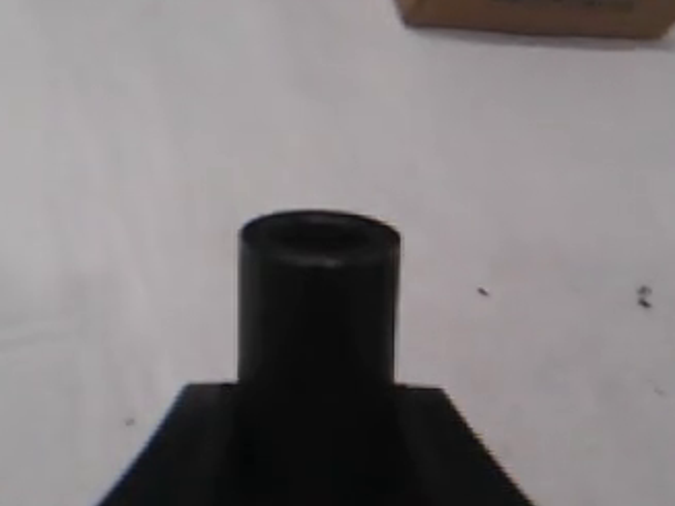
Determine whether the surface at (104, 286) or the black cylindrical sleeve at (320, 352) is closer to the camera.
black cylindrical sleeve at (320, 352)
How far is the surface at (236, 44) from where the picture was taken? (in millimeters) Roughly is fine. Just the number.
383
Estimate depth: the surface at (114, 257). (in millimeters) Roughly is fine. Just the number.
317
